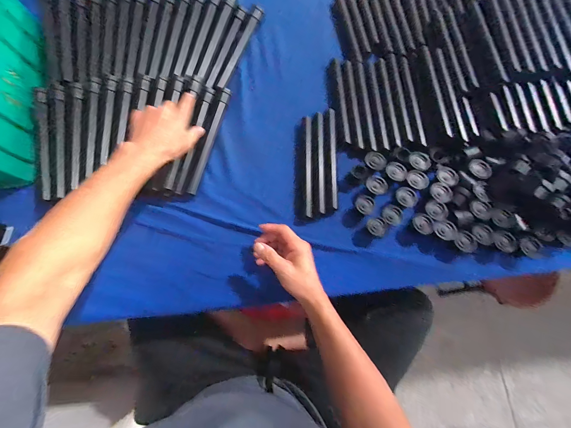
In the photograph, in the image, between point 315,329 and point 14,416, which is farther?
point 315,329

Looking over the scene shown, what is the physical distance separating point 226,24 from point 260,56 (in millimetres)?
99

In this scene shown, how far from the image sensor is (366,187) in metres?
0.480

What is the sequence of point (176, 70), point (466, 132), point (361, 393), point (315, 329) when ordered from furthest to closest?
1. point (176, 70)
2. point (466, 132)
3. point (315, 329)
4. point (361, 393)

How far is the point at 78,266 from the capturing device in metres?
0.311

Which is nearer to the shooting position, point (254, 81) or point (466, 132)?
point (466, 132)

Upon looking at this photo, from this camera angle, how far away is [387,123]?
0.524 m

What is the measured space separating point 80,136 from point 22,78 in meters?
0.179

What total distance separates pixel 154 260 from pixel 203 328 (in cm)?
17.7

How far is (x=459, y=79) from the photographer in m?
0.513

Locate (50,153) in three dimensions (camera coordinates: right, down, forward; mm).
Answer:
(-452, -117, 488)

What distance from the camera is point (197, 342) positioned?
0.526 m

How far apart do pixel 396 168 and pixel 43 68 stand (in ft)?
2.510

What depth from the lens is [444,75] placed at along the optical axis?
0.520 meters

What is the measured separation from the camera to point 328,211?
482 millimetres

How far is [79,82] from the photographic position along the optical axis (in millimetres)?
523

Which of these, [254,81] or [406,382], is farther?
[406,382]

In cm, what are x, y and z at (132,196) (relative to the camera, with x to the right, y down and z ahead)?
(-23.3, -2.7, 38.7)

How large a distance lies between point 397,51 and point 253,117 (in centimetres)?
34.8

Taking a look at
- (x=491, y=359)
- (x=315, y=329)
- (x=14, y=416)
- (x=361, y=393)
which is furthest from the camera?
(x=491, y=359)

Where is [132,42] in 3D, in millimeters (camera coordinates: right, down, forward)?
(-340, -381, 563)

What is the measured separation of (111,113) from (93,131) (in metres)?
0.050

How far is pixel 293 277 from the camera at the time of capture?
0.395 meters
